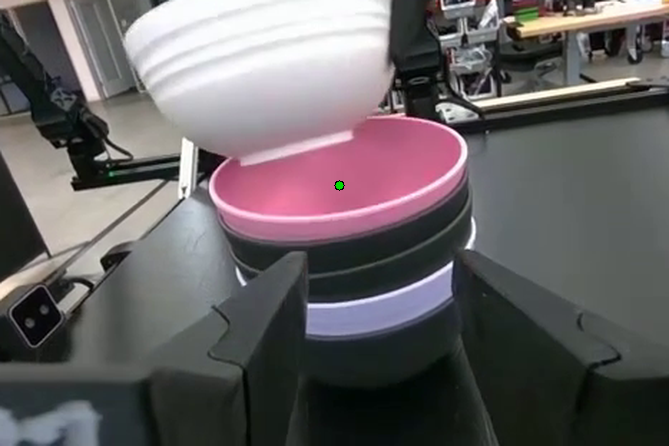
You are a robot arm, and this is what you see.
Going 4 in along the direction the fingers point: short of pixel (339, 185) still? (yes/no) Yes
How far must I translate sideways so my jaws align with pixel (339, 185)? 0.3 in left
